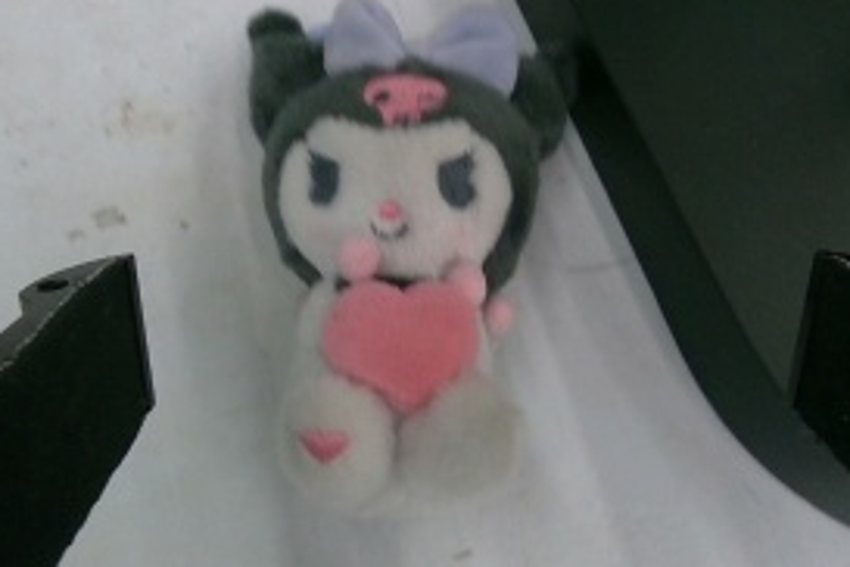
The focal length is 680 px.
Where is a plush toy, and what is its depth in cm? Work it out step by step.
Location: (406, 132)
Edge pixels: (407, 48), (407, 509)
Size in the image = 509 - 48 = 461 px
Physical size ≈ 10.2 cm
Distance = focal length · physical size / size in the image = 680 · 10.2 / 461 = 15.0 cm
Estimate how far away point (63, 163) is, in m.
0.190
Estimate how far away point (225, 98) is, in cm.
20.1
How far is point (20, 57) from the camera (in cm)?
20.1
